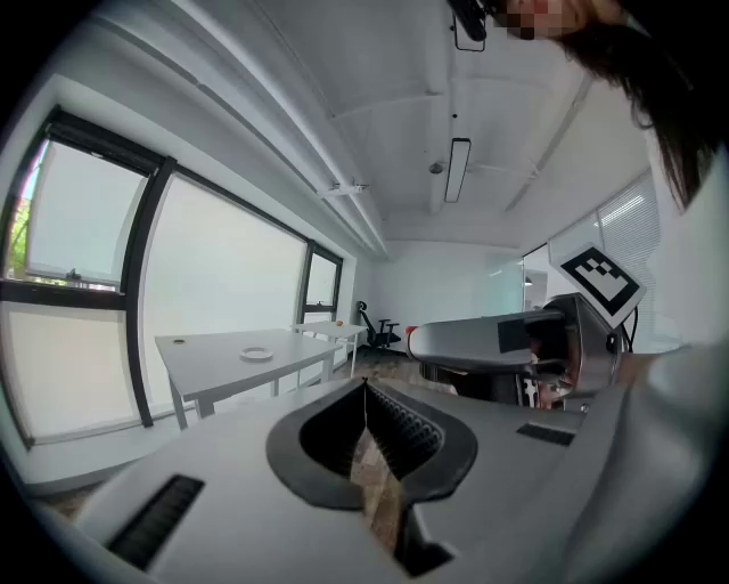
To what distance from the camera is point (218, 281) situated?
110.7 centimetres

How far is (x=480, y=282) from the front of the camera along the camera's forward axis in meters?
2.981

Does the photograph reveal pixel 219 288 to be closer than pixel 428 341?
No

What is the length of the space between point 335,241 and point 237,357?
186.0cm

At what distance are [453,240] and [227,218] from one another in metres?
3.642

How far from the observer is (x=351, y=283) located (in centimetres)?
290.3

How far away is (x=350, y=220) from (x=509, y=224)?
3.403 meters

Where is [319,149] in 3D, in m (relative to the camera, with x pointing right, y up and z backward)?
(-0.300, 0.920, -0.906)

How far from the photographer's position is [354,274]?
9.533ft

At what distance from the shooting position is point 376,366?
278.8 cm

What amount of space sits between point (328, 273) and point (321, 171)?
1643mm

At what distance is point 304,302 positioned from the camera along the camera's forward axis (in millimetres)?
2079

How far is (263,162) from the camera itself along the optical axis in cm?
99.1

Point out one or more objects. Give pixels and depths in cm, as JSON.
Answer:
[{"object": "long ceiling lamp", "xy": [458, 170], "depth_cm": 180.4}]

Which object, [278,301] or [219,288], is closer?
[219,288]

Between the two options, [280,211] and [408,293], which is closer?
[280,211]

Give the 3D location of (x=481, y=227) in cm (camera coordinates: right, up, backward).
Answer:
(239.4, 134.3, -306.2)

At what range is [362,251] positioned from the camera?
3.111m
